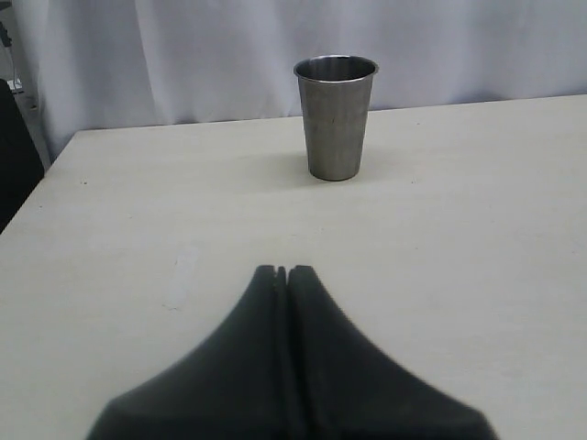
Prompt: Need depth of the point at 23,214 from the camera. Give it in centimetres.
Response: 49.1 centimeters

Prompt: So which is further, the point at 286,229 or the point at 134,182?
Response: the point at 134,182

Prompt: At what distance from the camera does the point at 164,49 appear, in centimetres?
Response: 60.4 centimeters

Prompt: Which one is more in the foreground, the point at 518,100 or the point at 362,174?
Response: the point at 362,174

Prompt: From where this photo was taken, how far away is the point at 67,59, in centimetres?
Response: 60.3 centimeters

